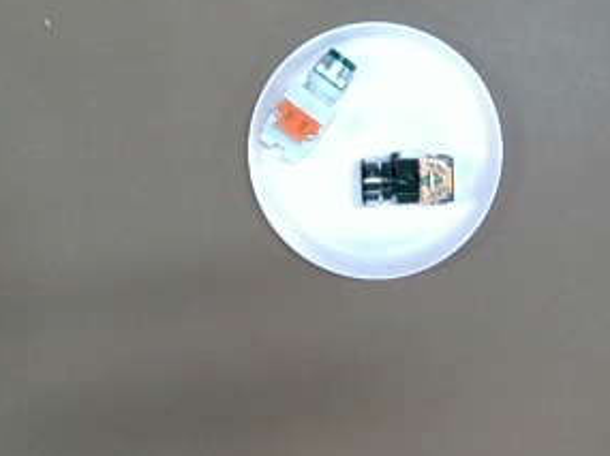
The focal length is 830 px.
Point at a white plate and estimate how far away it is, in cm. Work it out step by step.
Position in the image: (418, 101)
Edges: (375, 22), (375, 279)
Apparent size = 279 - 22 = 257 px
Physical size ≈ 18.5 cm
Depth = focal length · physical size / apparent size = 830 · 18.5 / 257 = 59.7 cm
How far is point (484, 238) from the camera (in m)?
0.625
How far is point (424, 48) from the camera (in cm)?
59.2
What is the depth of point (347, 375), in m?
0.643
